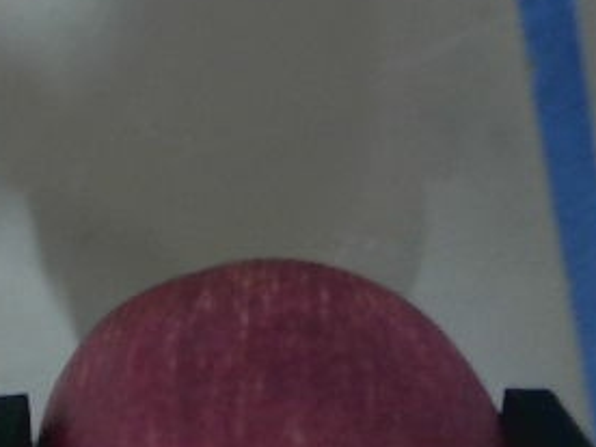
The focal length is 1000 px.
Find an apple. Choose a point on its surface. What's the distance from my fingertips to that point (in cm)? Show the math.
Where the fingertips would meet: pixel (262, 434), depth ≈ 16.0 cm
Apple: pixel (268, 426), depth ≈ 12.3 cm
Ahead = object depth - fingertip depth = 12.3 - 16.0 = -3.7 cm
Right of the fingertips ≈ -0.2 cm
Down from the fingertips ≈ -1.4 cm
Straight-line distance = √(ahead² + right² + down²) = √((-3.7)² + (-0.2)² + (-1.4)²) = 4.0 cm
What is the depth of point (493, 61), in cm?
17.5
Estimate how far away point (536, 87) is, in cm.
17.7
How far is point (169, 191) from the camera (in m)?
0.180
